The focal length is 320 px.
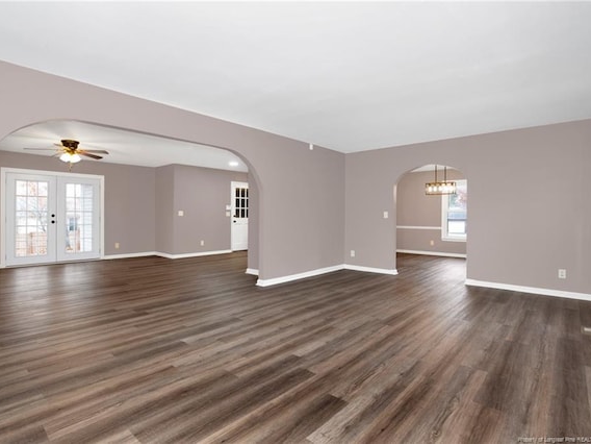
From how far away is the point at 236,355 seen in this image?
2.63m

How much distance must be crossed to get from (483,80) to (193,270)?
228 inches

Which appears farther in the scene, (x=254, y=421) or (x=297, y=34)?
(x=297, y=34)

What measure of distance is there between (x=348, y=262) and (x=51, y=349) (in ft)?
17.1

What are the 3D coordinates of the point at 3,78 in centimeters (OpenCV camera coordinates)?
(-257, -126, 280)

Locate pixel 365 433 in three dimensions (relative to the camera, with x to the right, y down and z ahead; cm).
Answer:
(37, 112, 169)

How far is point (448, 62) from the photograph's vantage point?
2803 mm

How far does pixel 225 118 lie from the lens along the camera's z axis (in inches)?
174

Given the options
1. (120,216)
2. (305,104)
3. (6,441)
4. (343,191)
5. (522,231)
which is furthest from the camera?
(120,216)

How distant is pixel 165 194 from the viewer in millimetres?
8753

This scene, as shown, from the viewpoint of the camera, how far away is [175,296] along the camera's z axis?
179 inches

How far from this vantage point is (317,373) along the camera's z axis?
7.66 ft

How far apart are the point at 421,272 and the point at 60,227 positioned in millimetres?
8248

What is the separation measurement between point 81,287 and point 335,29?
5236mm

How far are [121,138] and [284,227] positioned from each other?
3.32m

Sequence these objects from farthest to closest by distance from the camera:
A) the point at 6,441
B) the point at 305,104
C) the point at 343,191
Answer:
the point at 343,191 → the point at 305,104 → the point at 6,441

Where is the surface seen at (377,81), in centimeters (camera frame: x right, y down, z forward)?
(83, -142, 322)

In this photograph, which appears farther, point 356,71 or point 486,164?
point 486,164

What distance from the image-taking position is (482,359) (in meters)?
2.58

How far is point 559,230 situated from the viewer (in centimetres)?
456

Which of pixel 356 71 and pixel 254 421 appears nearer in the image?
pixel 254 421

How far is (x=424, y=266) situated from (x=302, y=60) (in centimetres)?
588

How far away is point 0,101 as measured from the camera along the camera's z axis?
2.78 meters
